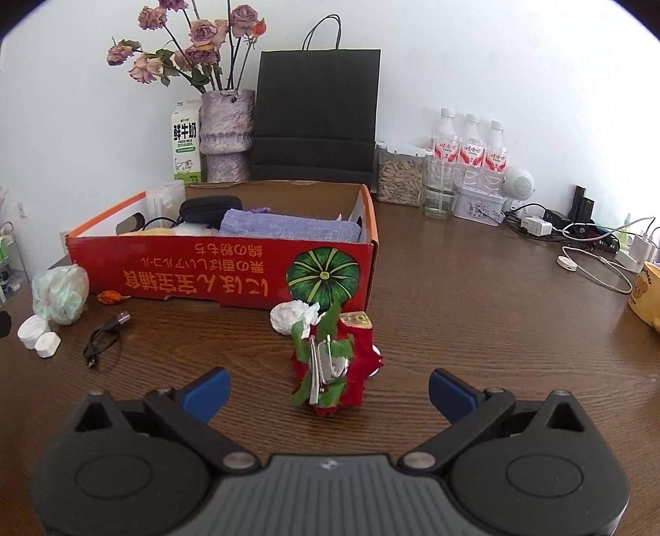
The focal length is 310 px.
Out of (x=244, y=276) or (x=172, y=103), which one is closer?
(x=244, y=276)

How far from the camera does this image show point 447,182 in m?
0.53

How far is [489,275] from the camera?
364 mm

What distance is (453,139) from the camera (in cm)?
57.7

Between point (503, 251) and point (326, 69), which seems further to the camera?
point (326, 69)

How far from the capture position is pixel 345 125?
1.774 feet

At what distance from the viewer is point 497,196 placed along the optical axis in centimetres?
54.3

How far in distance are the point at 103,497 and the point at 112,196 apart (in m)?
1.11

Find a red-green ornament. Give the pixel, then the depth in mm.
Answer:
(330, 363), 178 mm

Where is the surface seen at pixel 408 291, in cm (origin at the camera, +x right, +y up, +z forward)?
(8.2, 0.6, 31.6)

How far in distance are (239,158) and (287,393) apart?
0.60 m

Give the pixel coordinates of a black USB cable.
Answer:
[105, 336]

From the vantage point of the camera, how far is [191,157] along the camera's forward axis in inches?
24.70

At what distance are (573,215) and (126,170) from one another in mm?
1323

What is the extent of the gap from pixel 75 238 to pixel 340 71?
1.779 ft

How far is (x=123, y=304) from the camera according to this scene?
0.27 m

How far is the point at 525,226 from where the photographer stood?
1.846ft

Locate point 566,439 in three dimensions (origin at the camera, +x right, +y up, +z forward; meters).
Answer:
(0.056, -0.034, 0.051)

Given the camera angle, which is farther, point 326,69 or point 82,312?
point 326,69

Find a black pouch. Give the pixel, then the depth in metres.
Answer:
[210, 205], 0.314 metres

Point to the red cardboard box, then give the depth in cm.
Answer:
(222, 275), 25.2 cm

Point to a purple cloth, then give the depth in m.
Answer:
(288,226), 0.311 m
